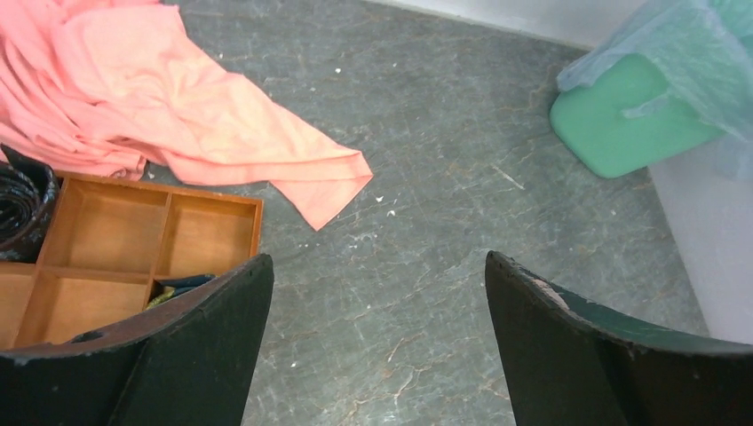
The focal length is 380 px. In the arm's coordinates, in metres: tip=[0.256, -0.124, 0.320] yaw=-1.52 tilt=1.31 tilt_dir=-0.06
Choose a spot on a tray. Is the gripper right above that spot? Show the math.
Tray: at (137, 232)
Going straight down, the gripper lands at: (276, 336)
Error right in the picture ≈ -0.149 m
Error up in the picture ≈ 0.096 m
Picture right, in the arm's axes = (cos(yaw), sin(yaw)) = (cos(-1.52), sin(-1.52)) = (0.051, -0.999)
Picture up, in the arm's axes = (-sin(yaw), cos(yaw)) = (0.999, 0.051)
Move = error right × picture right + error up × picture up = -0.149 × (0.051, -0.999) + 0.096 × (0.999, 0.051) = (0.088, 0.154) m
Goal = tip + move = (0.256, -0.124) + (0.088, 0.154) = (0.344, 0.030) m
Distance to move = √(0.088² + 0.154²) = 0.177 m
Lined up (within 0.02 m)? 0.177 ≥ 0.02, so no
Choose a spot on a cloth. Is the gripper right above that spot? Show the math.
Cloth: at (118, 98)
Going straight down, the gripper lands at: (276, 336)
Error right in the picture ≈ -0.191 m
Error up in the picture ≈ 0.231 m
Picture right, in the arm's axes = (cos(yaw), sin(yaw)) = (cos(-1.52), sin(-1.52)) = (0.051, -0.999)
Picture up, in the arm's axes = (-sin(yaw), cos(yaw)) = (0.999, 0.051)
Move = error right × picture right + error up × picture up = -0.191 × (0.051, -0.999) + 0.231 × (0.999, 0.051) = (0.221, 0.203) m
Goal = tip + move = (0.256, -0.124) + (0.221, 0.203) = (0.477, 0.079) m
Distance to move = √(0.221² + 0.203²) = 0.300 m
Lined up (within 0.02 m)? 0.300 ≥ 0.02, so no
